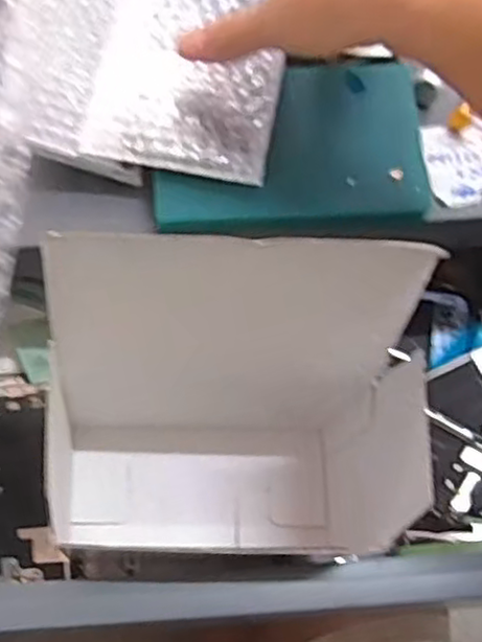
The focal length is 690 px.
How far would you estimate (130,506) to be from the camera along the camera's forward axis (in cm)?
49.9

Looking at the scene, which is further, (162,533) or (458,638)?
(458,638)

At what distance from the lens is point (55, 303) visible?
0.372m

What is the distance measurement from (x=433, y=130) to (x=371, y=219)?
80 mm

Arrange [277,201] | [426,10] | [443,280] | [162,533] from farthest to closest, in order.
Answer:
[443,280] > [162,533] > [277,201] > [426,10]

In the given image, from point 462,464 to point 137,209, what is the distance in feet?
1.014

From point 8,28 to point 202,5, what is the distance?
0.124 m

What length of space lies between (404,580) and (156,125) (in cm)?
32.0

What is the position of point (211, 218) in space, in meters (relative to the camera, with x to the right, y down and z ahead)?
(-0.020, -0.058, 0.446)

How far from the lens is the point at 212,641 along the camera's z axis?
98.0 cm

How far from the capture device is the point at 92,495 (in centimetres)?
49.8

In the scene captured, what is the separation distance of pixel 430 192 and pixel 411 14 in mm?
137

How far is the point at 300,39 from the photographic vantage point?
0.406m

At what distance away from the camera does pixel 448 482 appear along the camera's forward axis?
1.775ft

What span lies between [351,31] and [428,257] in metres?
0.115

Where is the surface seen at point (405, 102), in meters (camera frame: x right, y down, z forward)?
(0.098, -0.129, 0.500)

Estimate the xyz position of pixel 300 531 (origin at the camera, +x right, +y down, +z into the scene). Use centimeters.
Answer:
(4.4, 15.7, 50.7)

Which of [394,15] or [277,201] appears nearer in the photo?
[394,15]

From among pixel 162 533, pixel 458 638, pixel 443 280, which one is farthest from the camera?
pixel 458 638

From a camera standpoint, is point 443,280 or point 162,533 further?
point 443,280

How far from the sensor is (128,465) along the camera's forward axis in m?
0.513

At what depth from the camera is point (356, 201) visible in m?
0.458

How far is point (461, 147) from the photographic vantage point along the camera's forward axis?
507mm
